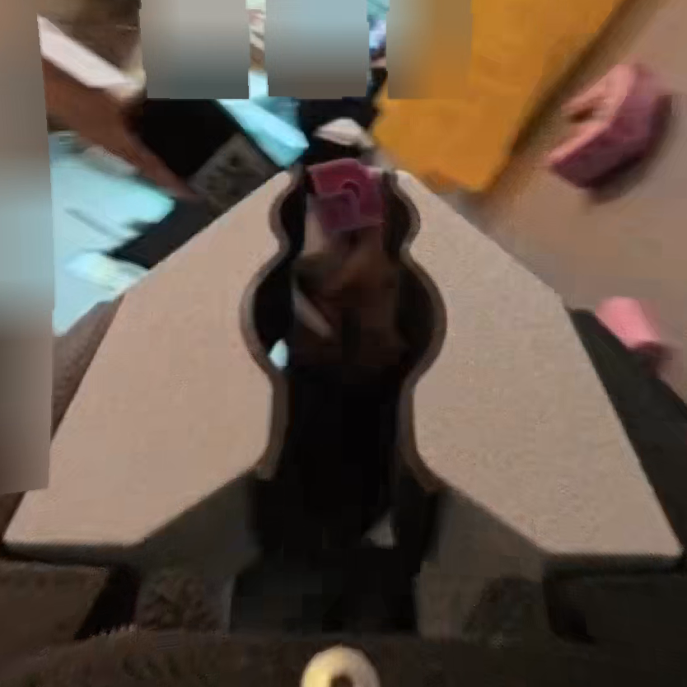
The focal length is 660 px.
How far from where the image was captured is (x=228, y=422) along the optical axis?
3.10 inches

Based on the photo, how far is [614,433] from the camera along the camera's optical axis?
0.078 m

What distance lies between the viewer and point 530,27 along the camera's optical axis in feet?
1.477

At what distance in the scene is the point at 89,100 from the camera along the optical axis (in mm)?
1843

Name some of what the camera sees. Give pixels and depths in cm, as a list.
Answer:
- small pink brick (347, 193): 14.6 cm

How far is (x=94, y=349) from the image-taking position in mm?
87

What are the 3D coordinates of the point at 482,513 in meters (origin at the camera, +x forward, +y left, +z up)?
(0.071, -0.014, -0.016)

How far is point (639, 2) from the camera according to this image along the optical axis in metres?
0.415

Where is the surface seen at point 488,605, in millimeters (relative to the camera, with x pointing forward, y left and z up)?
(64, -13, -22)

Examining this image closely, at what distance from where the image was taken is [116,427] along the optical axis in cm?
7.8

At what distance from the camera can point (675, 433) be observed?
78 mm
